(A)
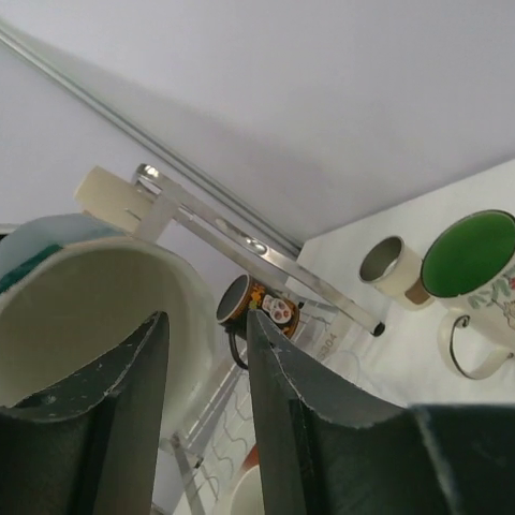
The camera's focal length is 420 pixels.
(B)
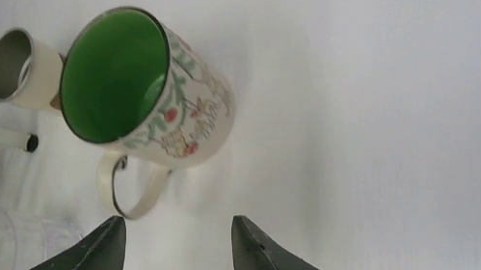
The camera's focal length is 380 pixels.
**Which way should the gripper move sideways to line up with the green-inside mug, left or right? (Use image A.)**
right

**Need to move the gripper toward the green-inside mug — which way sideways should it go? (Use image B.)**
left

